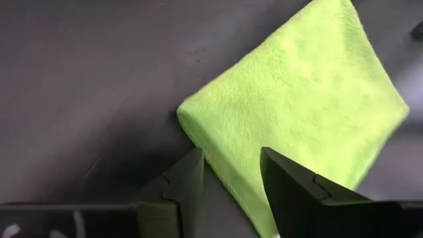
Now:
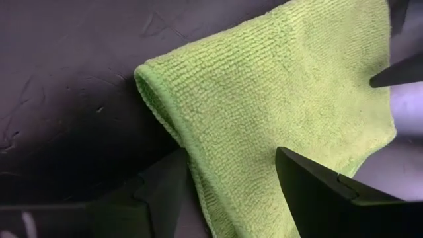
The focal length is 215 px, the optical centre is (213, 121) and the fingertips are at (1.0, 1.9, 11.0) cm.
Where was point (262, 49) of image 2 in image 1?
[263, 73]
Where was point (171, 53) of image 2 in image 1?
[199, 92]
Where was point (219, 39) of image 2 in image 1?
[231, 74]
